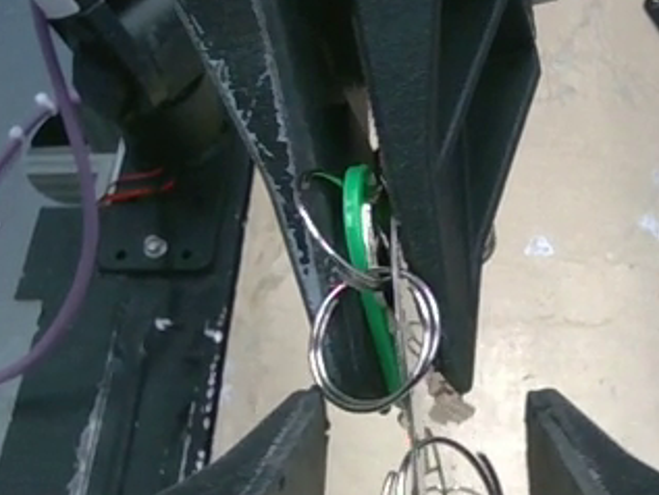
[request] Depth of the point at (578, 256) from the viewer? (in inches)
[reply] Estimated at 20.6 in.
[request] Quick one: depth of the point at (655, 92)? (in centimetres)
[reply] It's 57.7 cm away.
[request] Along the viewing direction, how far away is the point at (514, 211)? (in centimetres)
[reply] It's about 54.7 cm away.
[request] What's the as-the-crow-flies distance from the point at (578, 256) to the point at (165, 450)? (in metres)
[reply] Somewhere around 0.257 m.
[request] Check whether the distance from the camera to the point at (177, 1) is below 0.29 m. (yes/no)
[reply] Yes
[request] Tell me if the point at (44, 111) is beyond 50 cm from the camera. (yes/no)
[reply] Yes
